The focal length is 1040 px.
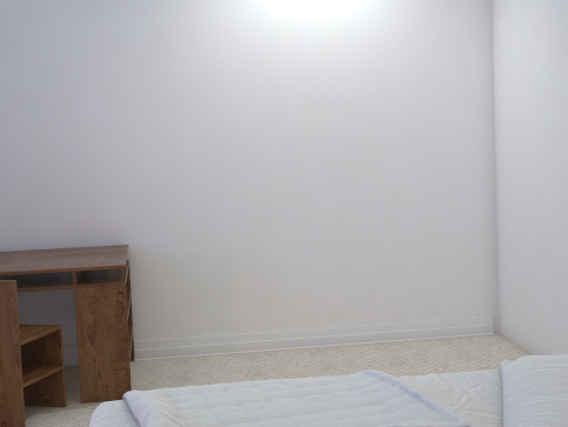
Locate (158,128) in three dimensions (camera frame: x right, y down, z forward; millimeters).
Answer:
(-635, -429, 5312)

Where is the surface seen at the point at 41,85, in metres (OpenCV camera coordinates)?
(-1.20, -0.64, 5.22)

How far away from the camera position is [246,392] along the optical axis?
2648 mm

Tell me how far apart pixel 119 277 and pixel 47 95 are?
1080 millimetres

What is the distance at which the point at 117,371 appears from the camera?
4634 mm

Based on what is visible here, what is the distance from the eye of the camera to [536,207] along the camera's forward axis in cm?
497

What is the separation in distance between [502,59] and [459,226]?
915mm

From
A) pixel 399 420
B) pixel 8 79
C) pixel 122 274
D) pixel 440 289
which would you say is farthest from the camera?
pixel 440 289

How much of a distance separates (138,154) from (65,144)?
0.36 metres

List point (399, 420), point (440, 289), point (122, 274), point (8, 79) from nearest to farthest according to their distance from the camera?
point (399, 420) < point (122, 274) < point (8, 79) < point (440, 289)

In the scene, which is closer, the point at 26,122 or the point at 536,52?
the point at 536,52

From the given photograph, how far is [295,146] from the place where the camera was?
541 cm

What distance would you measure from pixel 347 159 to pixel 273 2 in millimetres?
891

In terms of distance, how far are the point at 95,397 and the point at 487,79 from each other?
259 centimetres

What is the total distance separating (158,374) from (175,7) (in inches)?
71.9

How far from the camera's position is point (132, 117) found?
529cm

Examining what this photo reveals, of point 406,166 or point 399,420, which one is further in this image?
point 406,166

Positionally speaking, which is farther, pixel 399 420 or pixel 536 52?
pixel 536 52

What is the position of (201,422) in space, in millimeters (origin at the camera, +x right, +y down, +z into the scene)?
(-185, 473, 2372)

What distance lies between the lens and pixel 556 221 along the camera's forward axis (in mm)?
4724

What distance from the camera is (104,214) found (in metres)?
5.32

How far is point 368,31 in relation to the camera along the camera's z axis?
17.7 ft

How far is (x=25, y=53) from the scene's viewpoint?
17.1ft
